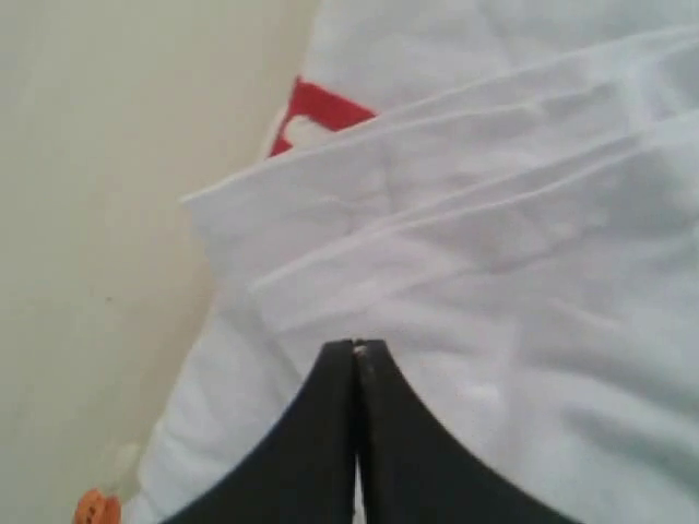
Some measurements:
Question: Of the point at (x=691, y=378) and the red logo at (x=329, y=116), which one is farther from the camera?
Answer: the red logo at (x=329, y=116)

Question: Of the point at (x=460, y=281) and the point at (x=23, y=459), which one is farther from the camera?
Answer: the point at (x=23, y=459)

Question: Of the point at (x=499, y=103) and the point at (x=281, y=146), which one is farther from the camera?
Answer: the point at (x=281, y=146)

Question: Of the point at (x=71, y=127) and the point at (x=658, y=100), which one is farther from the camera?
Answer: the point at (x=71, y=127)

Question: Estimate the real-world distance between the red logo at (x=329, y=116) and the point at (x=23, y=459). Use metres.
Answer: 0.265 metres

